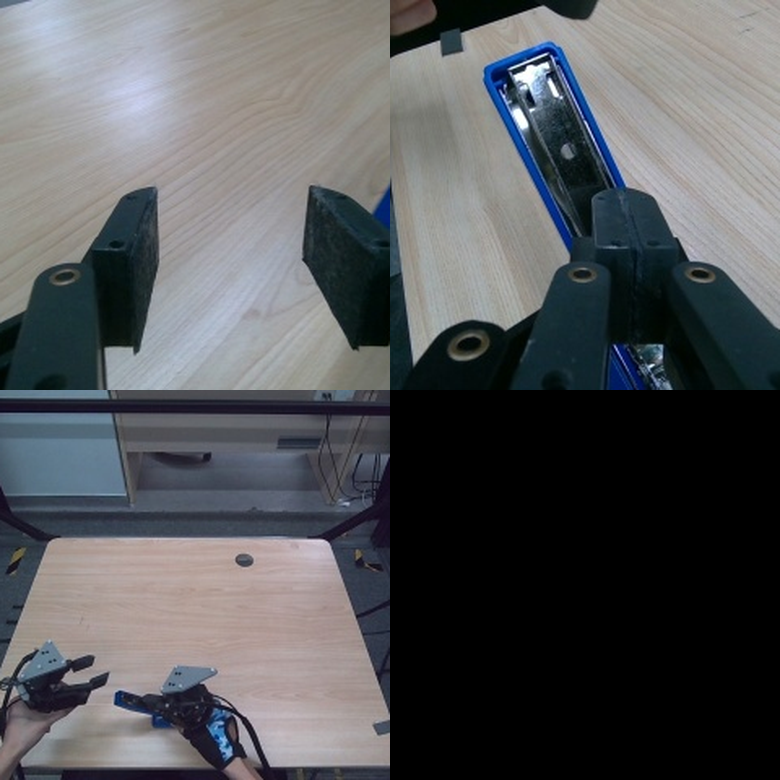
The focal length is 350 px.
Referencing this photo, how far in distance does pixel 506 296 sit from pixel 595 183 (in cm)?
9.3

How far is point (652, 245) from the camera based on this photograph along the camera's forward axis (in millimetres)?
73

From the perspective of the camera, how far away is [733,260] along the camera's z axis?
164 millimetres

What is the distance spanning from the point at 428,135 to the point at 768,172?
22.6 centimetres

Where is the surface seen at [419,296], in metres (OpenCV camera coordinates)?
(-0.082, 0.051, 0.176)

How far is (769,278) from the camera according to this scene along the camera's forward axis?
0.156 m

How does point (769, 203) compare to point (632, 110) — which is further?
point (632, 110)

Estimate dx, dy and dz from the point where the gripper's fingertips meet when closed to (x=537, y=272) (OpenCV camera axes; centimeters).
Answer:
(-3.4, 3.0, 6.3)

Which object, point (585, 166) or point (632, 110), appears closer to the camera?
point (585, 166)

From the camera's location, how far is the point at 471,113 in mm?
268

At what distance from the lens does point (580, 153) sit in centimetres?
10.4

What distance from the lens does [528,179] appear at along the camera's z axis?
216mm

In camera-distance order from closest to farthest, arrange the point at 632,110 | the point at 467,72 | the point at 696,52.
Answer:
the point at 632,110
the point at 696,52
the point at 467,72

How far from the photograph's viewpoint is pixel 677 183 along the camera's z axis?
19.8 centimetres

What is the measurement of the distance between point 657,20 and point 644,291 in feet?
1.005

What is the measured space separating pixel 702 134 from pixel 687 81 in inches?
2.23

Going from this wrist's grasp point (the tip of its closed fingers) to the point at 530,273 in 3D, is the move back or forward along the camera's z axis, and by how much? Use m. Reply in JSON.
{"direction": "forward", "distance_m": 0.063}

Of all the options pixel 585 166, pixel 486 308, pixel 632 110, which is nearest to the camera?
pixel 585 166

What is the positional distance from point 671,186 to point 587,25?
20.9cm

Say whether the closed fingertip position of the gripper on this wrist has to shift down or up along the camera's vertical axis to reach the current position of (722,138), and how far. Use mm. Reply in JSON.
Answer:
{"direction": "up", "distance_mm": 43}

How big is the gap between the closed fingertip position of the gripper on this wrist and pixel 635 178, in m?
0.096

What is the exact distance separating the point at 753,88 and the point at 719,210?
110 mm

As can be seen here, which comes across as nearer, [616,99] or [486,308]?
[486,308]

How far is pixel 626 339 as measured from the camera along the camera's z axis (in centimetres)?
7.8

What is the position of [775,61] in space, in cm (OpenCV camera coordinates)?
(14.0, -9.8, 25.5)

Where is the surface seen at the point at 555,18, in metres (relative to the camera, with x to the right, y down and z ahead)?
(-0.029, -0.174, 0.347)

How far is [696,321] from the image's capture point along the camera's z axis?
5.6 centimetres
